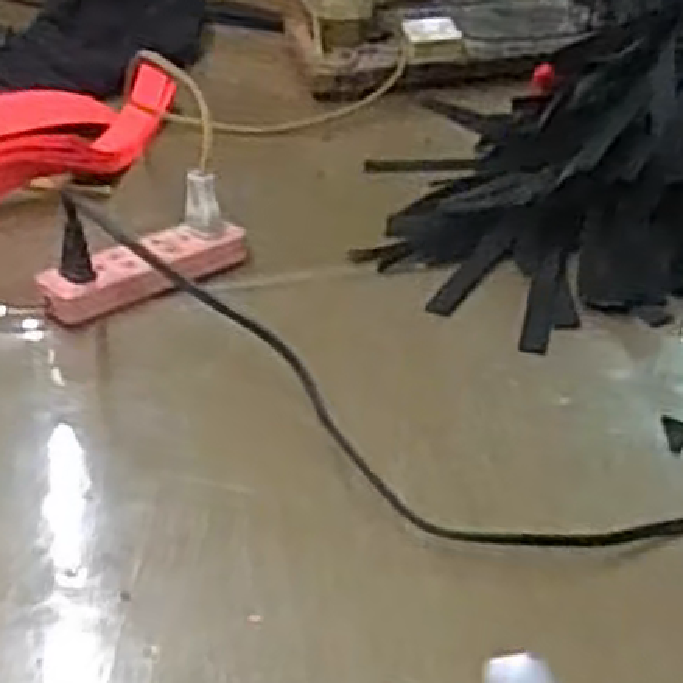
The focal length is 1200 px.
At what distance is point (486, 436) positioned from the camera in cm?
67.7

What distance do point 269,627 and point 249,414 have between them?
0.15 m

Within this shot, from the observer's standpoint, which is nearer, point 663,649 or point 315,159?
point 663,649

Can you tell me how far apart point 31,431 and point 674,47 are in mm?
498

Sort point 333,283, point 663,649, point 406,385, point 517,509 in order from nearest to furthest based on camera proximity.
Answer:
1. point 663,649
2. point 517,509
3. point 406,385
4. point 333,283

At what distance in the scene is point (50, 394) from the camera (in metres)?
0.70

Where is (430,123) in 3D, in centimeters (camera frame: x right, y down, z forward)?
(7.4, -18.5, 102.2)

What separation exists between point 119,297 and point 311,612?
267mm

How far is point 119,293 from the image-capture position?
2.451 ft

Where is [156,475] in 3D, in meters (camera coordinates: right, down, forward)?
(-0.099, 0.071, 0.638)

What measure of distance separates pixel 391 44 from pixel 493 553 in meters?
0.62

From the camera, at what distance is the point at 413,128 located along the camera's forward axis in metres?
1.02

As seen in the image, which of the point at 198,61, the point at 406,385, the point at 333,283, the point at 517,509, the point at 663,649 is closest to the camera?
the point at 663,649

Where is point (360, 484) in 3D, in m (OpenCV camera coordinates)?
(0.009, 0.076, 0.639)

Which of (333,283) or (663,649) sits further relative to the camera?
(333,283)

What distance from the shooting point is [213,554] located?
0.59 meters

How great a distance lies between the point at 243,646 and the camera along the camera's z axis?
1.804 feet

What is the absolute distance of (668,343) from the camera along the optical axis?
749 millimetres

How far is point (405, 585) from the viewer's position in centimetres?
59.3

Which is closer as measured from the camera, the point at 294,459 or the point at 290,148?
the point at 294,459

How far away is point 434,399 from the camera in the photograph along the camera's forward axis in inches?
27.45

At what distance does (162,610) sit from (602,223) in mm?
414

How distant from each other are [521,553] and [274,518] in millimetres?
126
